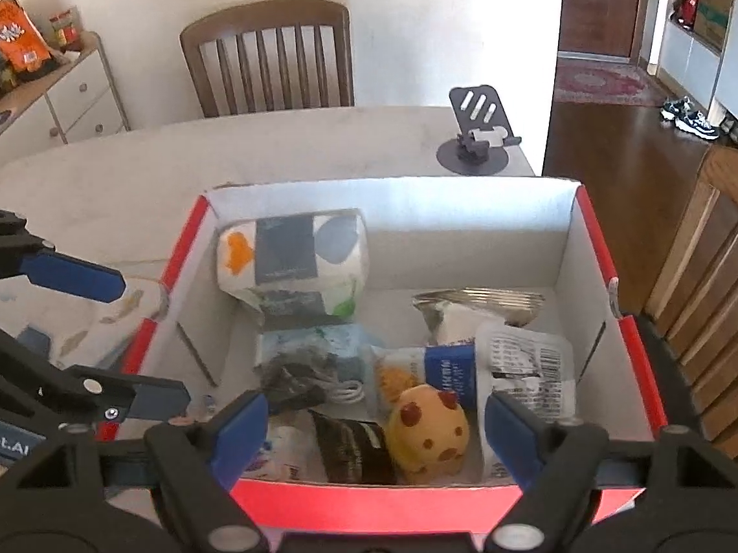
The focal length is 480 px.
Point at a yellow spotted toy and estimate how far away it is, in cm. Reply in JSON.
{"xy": [430, 431], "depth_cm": 24.1}
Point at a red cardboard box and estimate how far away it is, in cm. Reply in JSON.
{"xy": [362, 499], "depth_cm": 19.4}
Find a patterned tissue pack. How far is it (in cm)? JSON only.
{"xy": [292, 259], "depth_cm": 32.9}
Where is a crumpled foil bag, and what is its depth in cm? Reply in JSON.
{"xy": [472, 308], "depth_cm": 32.6}
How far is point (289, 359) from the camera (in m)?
0.30
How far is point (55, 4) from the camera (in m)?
0.98
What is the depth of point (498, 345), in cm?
28.9
